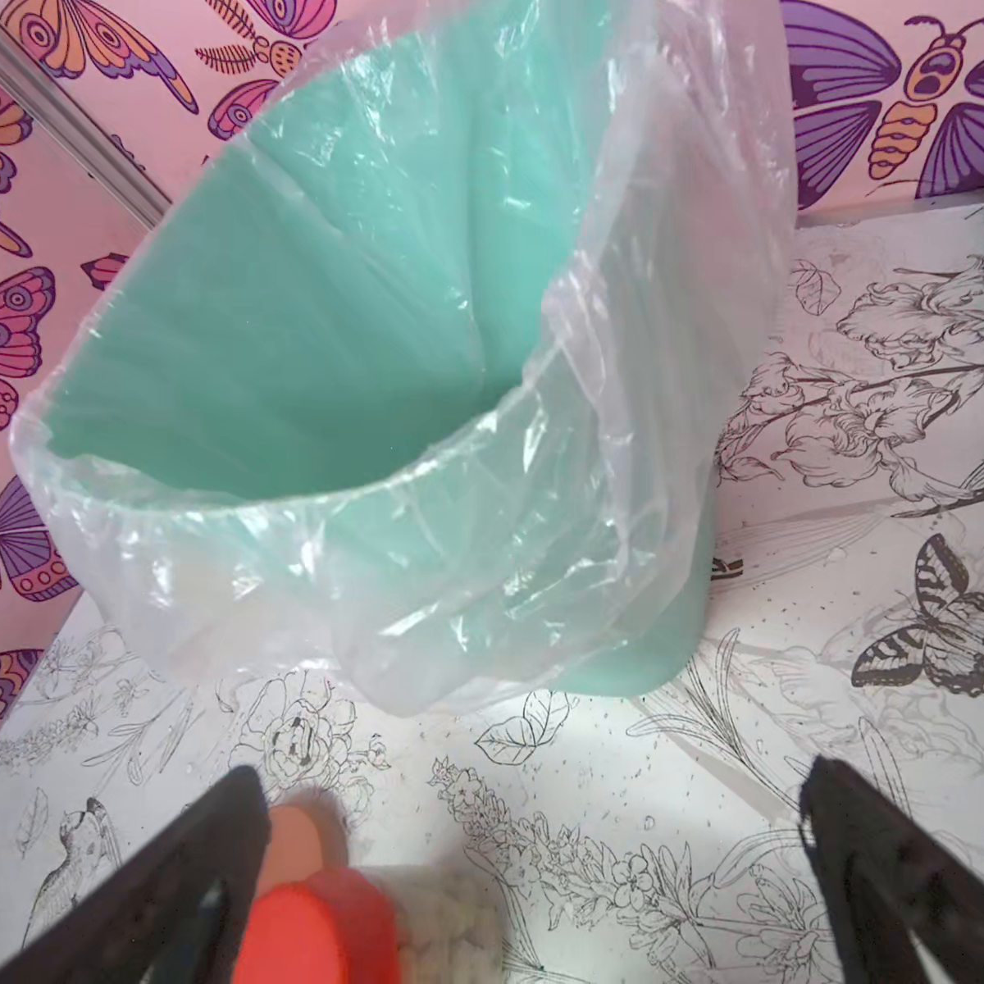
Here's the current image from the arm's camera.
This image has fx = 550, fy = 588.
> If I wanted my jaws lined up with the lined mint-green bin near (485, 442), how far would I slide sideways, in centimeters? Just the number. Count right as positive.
-1.0
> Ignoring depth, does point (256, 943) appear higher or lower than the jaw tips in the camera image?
lower
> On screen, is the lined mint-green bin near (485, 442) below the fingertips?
no
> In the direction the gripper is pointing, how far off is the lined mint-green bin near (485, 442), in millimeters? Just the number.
35
